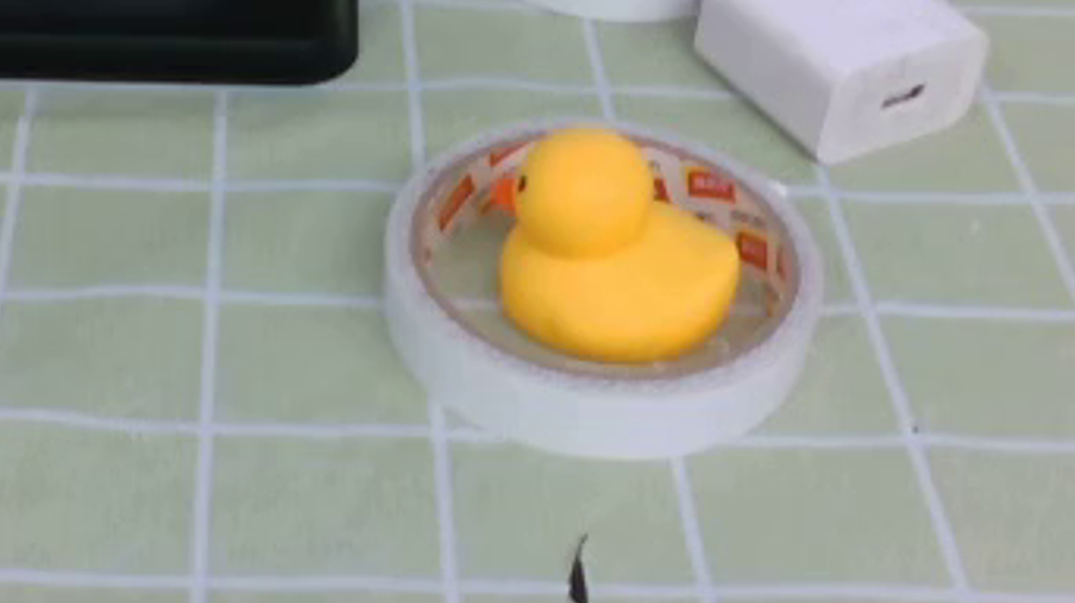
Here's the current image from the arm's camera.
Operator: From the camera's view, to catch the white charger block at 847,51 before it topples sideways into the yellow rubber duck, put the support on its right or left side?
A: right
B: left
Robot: B
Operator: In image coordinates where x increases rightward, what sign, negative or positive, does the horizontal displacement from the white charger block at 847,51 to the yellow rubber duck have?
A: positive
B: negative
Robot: B
